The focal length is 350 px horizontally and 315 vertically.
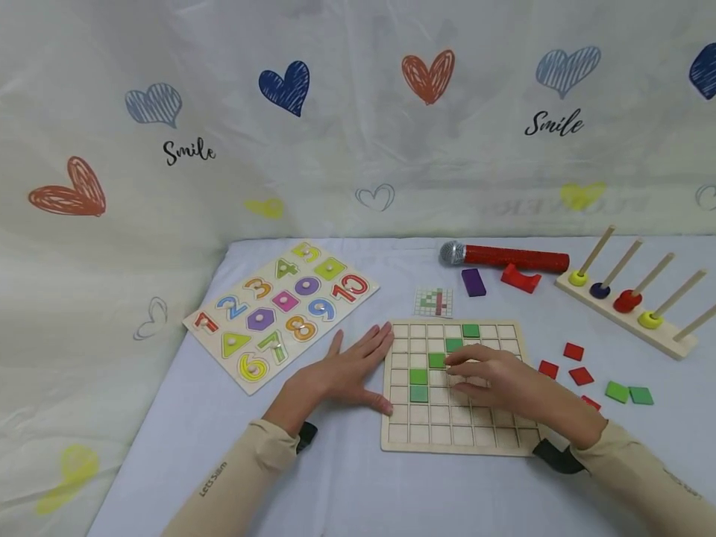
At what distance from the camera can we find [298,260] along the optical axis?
731 mm

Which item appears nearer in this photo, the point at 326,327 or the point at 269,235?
the point at 326,327

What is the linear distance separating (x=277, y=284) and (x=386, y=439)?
37.0 centimetres

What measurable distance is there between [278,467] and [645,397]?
19.50 inches

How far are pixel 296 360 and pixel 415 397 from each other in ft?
0.659

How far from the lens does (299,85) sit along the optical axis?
0.544 meters

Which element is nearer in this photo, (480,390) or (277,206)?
(480,390)

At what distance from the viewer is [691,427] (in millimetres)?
429

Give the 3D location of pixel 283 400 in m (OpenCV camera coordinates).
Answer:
(-0.091, 0.181, 0.439)

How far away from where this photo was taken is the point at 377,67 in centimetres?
51.1

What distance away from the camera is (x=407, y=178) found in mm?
656

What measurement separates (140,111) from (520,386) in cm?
63.2

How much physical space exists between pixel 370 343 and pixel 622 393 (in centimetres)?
37.0

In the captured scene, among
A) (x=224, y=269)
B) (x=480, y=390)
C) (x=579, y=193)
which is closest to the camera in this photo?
(x=480, y=390)

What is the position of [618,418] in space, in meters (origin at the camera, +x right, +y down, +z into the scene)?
(0.352, 0.225, 0.449)

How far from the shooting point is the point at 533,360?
522mm

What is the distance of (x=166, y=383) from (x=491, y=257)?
0.603m

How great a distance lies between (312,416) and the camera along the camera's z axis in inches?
20.33

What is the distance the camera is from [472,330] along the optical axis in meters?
0.571

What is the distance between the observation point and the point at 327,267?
706 mm

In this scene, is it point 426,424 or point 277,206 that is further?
point 277,206

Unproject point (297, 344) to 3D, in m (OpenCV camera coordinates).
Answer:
(-0.100, 0.143, 0.599)

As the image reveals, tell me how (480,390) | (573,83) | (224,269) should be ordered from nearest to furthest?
(480,390) < (573,83) < (224,269)
